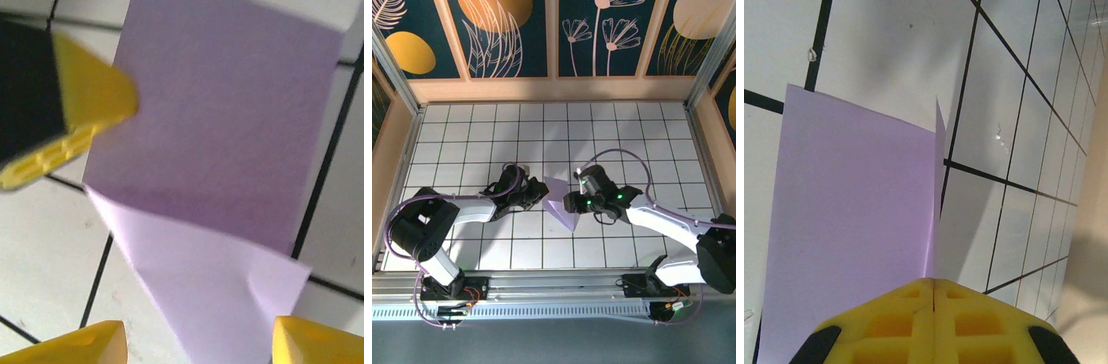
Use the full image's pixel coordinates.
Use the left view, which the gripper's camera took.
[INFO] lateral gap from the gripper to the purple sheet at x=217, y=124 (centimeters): 1.0 right
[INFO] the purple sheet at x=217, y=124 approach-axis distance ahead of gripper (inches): 3.6
